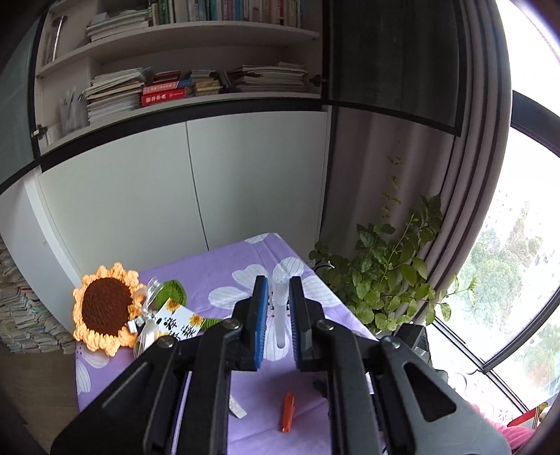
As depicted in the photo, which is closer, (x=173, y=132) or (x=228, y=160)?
(x=173, y=132)

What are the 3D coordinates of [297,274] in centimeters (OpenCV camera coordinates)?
(3.6, 10.2, 47.1)

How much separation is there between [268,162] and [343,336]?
0.710 metres

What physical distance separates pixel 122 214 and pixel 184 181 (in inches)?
9.03

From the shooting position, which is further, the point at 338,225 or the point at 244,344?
the point at 338,225

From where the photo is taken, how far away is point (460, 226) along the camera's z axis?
0.490 m

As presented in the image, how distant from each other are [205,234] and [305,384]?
601 millimetres

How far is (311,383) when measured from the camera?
0.271 meters

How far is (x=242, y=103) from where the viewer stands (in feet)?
1.907

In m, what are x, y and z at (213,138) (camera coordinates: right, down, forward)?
(-0.201, -0.269, 0.581)

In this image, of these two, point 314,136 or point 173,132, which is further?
point 314,136

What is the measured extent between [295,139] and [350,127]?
23.9 centimetres

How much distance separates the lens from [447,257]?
0.555 metres

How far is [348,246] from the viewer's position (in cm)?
98.2

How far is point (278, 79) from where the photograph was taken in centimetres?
68.7

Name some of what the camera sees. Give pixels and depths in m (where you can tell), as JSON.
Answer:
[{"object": "printed card", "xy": [180, 323], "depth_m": 0.322}, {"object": "tabletop", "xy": [245, 258], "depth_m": 0.511}, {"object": "small white tag", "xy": [238, 409], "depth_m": 0.225}, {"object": "leafy green plant", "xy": [391, 276], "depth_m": 0.624}, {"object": "translucent white pen-like stick", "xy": [280, 314]}]

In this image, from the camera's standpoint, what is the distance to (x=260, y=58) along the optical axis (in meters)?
0.756

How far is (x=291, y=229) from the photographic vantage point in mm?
952
